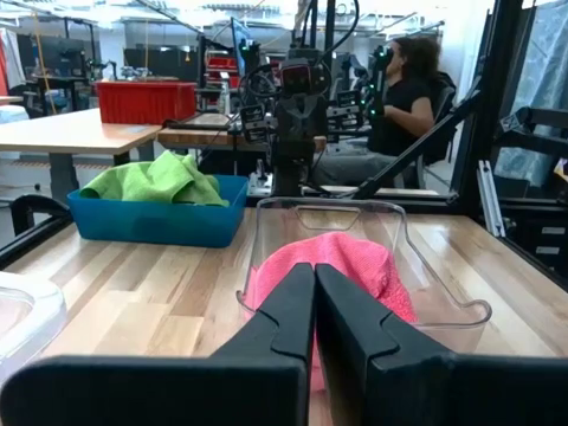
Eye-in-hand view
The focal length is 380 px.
Operator: Check whether the spot at (21, 363) lies at a greater depth than the spot at (355, 157).
1. Yes
2. No
Robot: 2. No
Operator: Need to know the nearer one: the spot at (540, 71) or the spot at (331, 318).
1. the spot at (540, 71)
2. the spot at (331, 318)
Robot: 2. the spot at (331, 318)
Operator: Depth comparison between the spot at (186, 122) and the spot at (518, 118): which is farther?
1. the spot at (186, 122)
2. the spot at (518, 118)
Robot: 1. the spot at (186, 122)
Operator: How far does the camera sit from the spot at (142, 189)?
1. 57.2 centimetres
2. 82.8 centimetres
Robot: 1. 57.2 centimetres
Operator: What distance separates the spot at (142, 189) from the spot at (21, 363)?
1. 45.9 centimetres
2. 73.6 centimetres
Robot: 1. 45.9 centimetres
Operator: What's the length of the vector from the spot at (540, 71) to the spot at (518, 118)?
1. 172.5 centimetres
2. 282.7 centimetres
3. 105.3 centimetres
4. 64.3 centimetres
Robot: 2. 282.7 centimetres
